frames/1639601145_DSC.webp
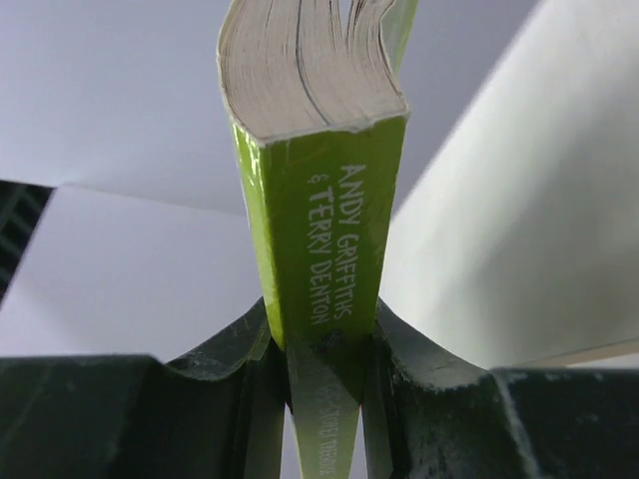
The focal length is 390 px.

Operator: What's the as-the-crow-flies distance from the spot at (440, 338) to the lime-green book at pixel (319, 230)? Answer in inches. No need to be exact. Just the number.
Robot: 10
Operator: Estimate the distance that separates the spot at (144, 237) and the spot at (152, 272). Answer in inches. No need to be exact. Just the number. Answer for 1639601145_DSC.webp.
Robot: 3
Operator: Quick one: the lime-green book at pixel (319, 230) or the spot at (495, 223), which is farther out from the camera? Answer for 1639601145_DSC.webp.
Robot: spot at (495, 223)
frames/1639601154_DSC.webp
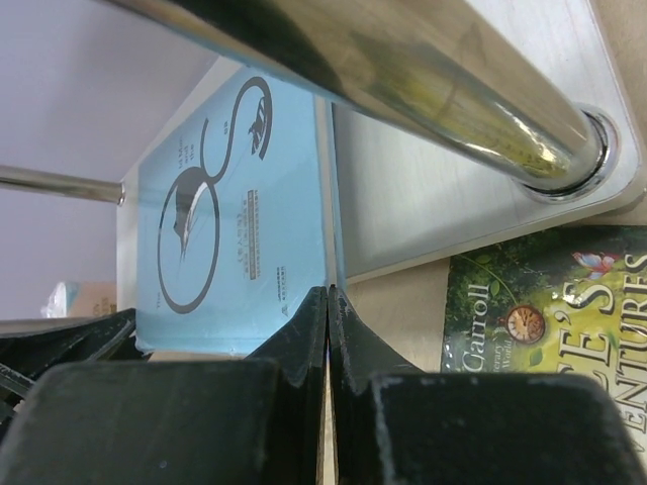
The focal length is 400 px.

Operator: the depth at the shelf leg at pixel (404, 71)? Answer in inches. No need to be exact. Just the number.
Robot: 2
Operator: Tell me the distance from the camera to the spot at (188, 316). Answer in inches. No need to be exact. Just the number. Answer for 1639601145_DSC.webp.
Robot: 27
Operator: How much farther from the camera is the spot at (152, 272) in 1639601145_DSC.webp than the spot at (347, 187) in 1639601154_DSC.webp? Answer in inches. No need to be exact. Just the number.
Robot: 20
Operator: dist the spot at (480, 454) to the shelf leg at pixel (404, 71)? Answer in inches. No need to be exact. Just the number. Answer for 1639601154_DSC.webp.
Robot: 2
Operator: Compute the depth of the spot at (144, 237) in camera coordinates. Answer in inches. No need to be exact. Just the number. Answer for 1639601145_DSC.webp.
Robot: 29
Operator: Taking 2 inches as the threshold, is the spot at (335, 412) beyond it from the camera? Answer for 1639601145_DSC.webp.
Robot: yes
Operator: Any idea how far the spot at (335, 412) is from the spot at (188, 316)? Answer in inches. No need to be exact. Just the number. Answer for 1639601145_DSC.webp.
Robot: 24
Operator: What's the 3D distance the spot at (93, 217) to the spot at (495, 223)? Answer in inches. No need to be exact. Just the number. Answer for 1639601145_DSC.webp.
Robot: 29
